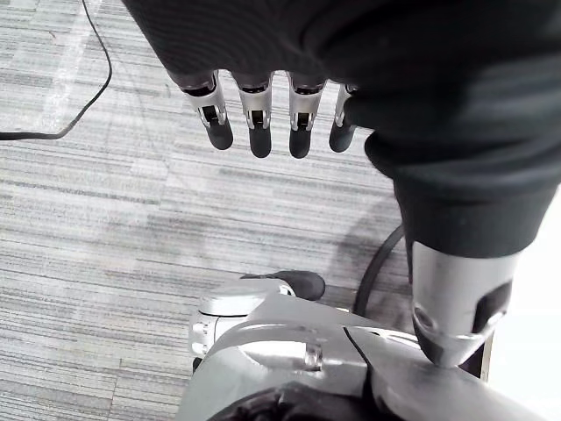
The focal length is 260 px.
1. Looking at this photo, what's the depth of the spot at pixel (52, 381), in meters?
approximately 0.55 meters
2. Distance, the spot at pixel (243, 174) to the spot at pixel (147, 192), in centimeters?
approximately 22 centimeters
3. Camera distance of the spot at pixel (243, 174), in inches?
approximately 24 inches
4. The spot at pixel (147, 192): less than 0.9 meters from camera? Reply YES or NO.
YES
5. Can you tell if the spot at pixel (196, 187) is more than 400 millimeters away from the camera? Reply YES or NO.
YES
